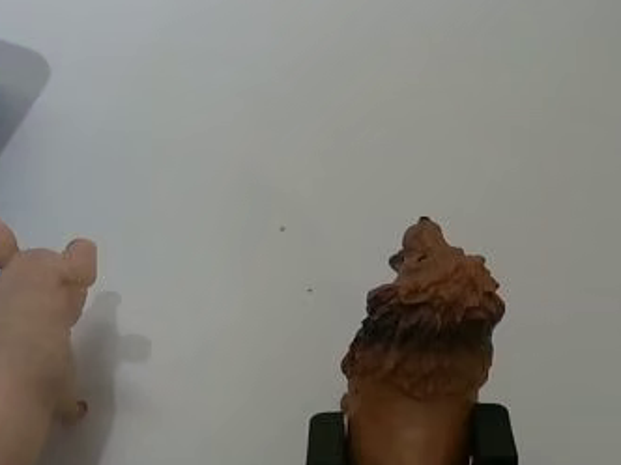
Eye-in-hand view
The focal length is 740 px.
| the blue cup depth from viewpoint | Not in the image. |
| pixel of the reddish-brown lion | (419, 396) |
